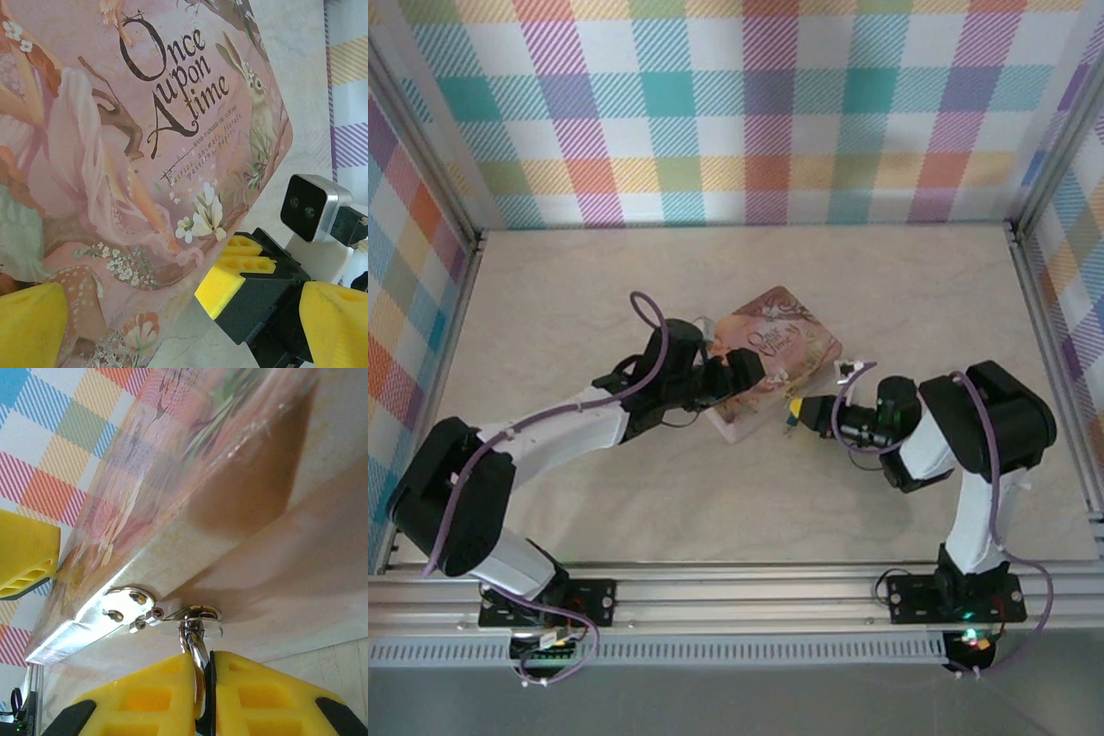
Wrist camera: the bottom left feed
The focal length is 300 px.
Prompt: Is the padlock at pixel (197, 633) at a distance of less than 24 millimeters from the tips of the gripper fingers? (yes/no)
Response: yes

